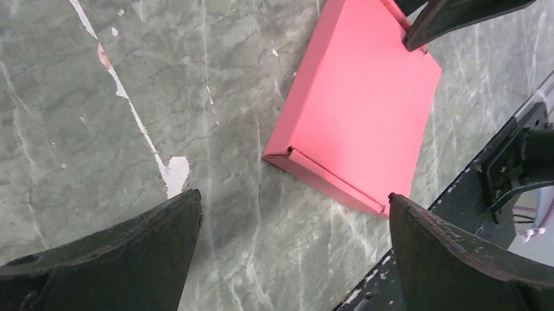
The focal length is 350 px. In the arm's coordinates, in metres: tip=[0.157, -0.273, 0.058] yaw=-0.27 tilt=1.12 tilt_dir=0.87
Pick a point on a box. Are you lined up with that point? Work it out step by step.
Box: at (348, 131)
Where the gripper would land, going straight down: (239, 194)
Offset right in the image ≈ 0.054 m
Offset up in the image ≈ 0.037 m
Image right, in the arm's axes = (cos(yaw), sin(yaw)) = (cos(-0.27), sin(-0.27)) = (0.964, -0.267)
Image up, in the arm's axes = (-sin(yaw), cos(yaw)) = (0.267, 0.964)
Move = offset right × image right + offset up × image up = 0.054 × (0.964, -0.267) + 0.037 × (0.267, 0.964) = (0.062, 0.021) m
Goal = tip + move = (0.157, -0.273) + (0.062, 0.021) = (0.219, -0.252) m
Distance to move = √(0.062² + 0.021²) = 0.065 m
Lined up (within 0.02 m)? 0.065 ≥ 0.02, so no
